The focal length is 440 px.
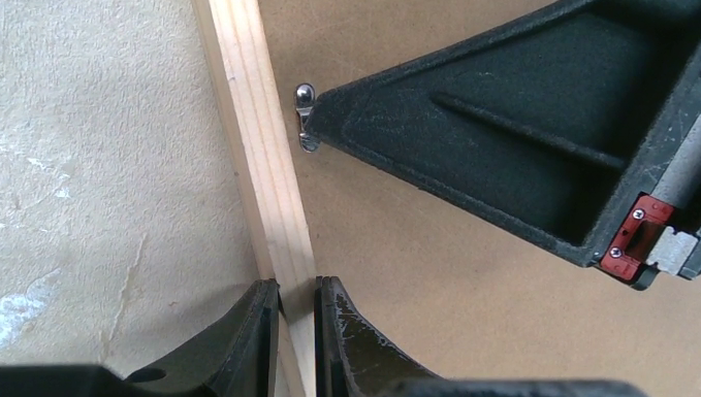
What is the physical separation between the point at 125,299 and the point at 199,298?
0.078ft

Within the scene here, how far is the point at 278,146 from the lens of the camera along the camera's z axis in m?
0.137

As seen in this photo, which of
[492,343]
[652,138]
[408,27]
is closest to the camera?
[652,138]

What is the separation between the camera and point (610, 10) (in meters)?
0.108

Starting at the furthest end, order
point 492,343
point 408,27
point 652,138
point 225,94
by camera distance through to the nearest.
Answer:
point 492,343, point 408,27, point 225,94, point 652,138

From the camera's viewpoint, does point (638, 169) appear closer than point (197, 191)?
Yes

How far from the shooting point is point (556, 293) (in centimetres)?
23.4

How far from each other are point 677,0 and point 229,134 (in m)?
0.120

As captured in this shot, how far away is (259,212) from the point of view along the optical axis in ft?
0.457

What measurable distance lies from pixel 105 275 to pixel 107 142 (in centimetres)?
4.2

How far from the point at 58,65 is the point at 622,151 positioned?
0.149m

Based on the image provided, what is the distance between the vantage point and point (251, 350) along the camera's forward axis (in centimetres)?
8.5

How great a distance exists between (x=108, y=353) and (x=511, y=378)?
5.61 inches

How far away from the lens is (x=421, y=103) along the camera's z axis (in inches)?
4.75

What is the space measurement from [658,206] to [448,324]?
11.6 centimetres

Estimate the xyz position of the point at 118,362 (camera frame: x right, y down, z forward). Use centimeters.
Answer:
(-7.6, 5.4, 13.8)

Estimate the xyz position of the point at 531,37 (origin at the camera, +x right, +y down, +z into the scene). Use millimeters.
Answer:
(45, -40, 114)

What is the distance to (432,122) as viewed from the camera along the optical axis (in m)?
0.120

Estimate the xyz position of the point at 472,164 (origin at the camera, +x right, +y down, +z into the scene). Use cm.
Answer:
(3.1, -0.9, 11.8)

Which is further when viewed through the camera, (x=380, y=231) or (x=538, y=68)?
(x=380, y=231)

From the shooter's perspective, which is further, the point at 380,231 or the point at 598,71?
the point at 380,231

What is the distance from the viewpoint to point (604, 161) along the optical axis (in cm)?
10.3

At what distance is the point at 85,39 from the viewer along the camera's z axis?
0.411 ft
